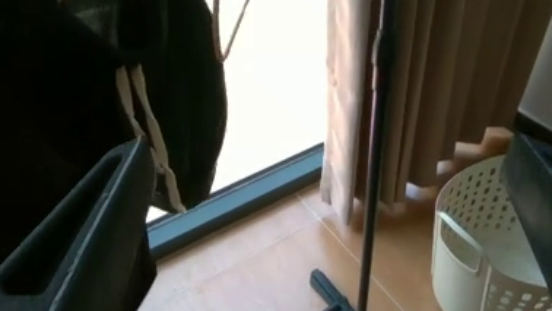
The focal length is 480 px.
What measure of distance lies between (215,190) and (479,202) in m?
0.781

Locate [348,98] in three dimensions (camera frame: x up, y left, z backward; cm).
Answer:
(13.7, -17.2, -115.9)

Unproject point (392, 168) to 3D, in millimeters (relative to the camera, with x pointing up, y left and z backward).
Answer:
(-38, -333, -1380)

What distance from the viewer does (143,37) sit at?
0.525 metres

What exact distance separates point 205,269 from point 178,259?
0.297ft

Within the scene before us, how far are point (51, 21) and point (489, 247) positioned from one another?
1.307m

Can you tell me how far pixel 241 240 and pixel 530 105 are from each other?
3.631ft

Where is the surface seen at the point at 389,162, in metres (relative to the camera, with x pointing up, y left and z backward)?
(-0.021, -0.322, -1.366)

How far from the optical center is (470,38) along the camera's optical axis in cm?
129.3

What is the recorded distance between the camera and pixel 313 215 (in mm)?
1510

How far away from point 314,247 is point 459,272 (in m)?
0.486

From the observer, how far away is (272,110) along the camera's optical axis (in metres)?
1.479

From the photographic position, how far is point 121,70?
0.415 m

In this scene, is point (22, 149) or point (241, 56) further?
point (241, 56)

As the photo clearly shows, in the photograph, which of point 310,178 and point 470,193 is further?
point 310,178

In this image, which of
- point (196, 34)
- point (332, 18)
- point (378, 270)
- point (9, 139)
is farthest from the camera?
point (378, 270)

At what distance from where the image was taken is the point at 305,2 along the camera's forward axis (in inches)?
51.92

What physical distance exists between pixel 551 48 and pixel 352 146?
2.609 feet

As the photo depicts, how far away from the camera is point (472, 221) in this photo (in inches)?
51.71

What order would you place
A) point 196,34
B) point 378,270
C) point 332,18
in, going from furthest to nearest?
point 378,270, point 332,18, point 196,34

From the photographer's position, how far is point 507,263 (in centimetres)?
131.6

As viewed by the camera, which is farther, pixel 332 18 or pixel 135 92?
pixel 332 18

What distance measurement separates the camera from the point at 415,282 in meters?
1.316
